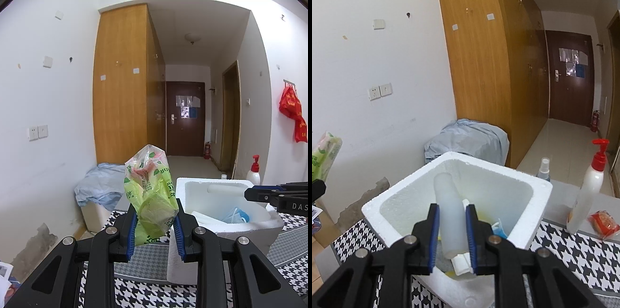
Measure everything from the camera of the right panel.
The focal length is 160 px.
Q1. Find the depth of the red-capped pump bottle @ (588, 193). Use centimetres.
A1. 22 centimetres

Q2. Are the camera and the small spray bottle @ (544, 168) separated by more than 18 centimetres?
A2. yes

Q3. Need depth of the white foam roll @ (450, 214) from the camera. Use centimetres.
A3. 11 centimetres

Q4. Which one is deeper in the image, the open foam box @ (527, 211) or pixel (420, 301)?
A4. pixel (420, 301)

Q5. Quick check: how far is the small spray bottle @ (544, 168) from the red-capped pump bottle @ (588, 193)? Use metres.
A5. 0.10 metres

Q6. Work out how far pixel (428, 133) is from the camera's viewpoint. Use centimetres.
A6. 139 centimetres

